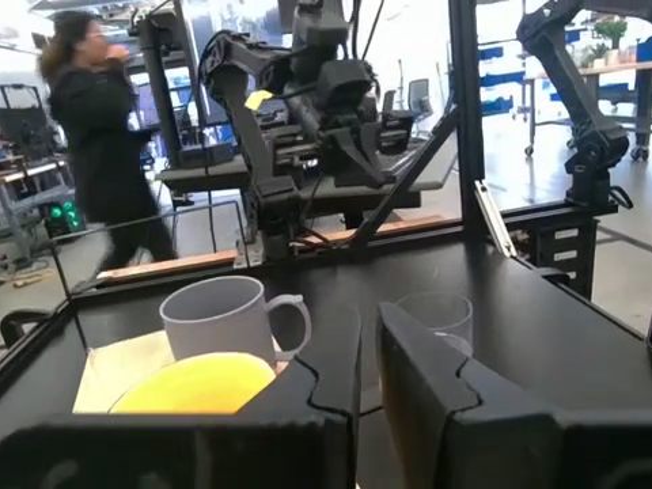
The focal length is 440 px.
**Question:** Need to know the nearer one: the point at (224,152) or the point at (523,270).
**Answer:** Looks like the point at (523,270).

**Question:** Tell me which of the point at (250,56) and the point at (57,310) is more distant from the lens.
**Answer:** The point at (57,310) is deeper.

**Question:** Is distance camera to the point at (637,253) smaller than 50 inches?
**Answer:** no

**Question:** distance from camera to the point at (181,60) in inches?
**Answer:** Maybe 45.3 inches.

